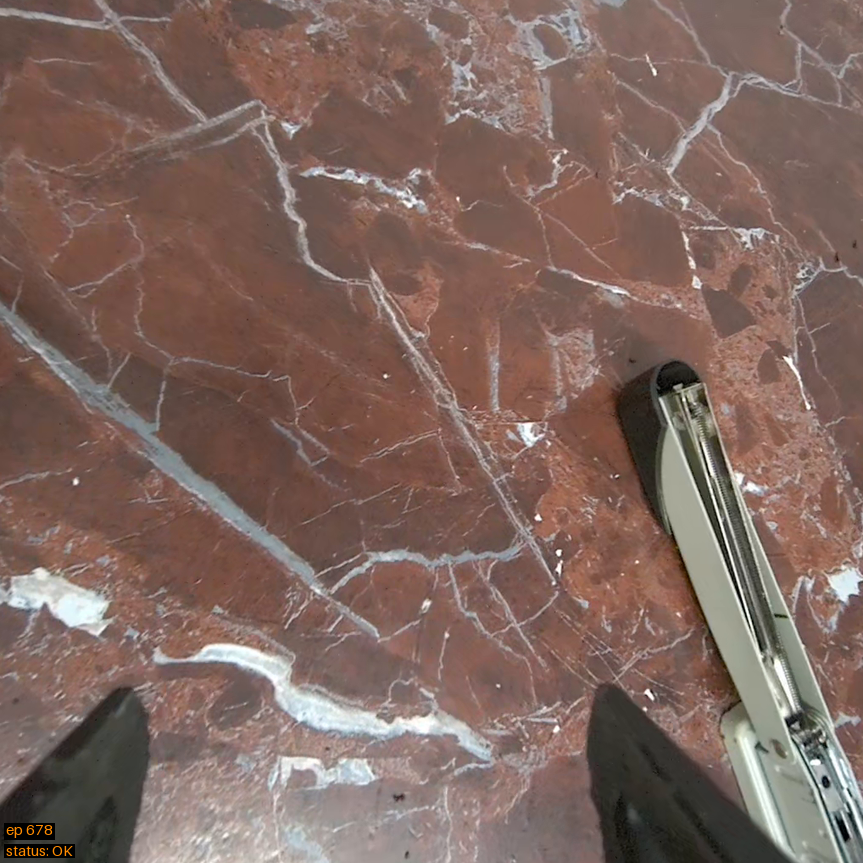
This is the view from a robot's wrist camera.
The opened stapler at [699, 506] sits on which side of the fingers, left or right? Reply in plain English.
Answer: With the gripper as reference, the opened stapler at [699, 506] sits to the right.
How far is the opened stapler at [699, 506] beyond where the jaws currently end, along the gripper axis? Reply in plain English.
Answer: Along where the gripper points, the separation between its tips and the opened stapler at [699, 506] is 0.121 m.
